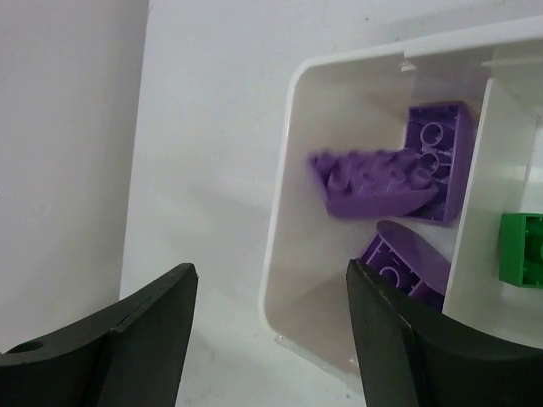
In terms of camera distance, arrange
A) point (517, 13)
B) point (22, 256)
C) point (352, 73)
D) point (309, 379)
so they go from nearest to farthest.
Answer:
point (352, 73) → point (517, 13) → point (309, 379) → point (22, 256)

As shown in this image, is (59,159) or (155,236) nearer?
(155,236)

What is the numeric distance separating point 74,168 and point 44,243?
125 millimetres

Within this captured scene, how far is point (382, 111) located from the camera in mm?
225

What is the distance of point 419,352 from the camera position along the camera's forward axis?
0.224ft

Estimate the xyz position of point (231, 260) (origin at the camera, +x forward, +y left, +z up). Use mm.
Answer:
(394, 40, -57)

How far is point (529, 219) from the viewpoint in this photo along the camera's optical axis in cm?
16.4

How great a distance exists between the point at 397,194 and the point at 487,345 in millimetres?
138

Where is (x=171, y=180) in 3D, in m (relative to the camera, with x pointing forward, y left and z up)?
(0.506, 0.126, 0.029)

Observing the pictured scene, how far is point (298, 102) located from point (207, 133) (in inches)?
10.18

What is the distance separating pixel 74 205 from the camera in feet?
2.087

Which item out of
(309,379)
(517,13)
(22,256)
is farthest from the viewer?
(22,256)

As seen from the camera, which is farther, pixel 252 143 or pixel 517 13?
pixel 252 143

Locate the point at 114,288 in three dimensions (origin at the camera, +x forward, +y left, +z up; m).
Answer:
(0.699, 0.277, -0.150)

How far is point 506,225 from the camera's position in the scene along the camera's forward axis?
6.75 inches

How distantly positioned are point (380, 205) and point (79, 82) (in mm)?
570

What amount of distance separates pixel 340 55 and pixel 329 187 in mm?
63

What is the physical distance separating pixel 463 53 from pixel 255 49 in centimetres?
27.6

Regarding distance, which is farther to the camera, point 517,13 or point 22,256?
point 22,256

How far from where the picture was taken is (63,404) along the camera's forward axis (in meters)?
0.061

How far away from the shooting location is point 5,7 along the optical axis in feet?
1.786

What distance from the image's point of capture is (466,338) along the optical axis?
73mm

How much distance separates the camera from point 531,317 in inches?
7.31
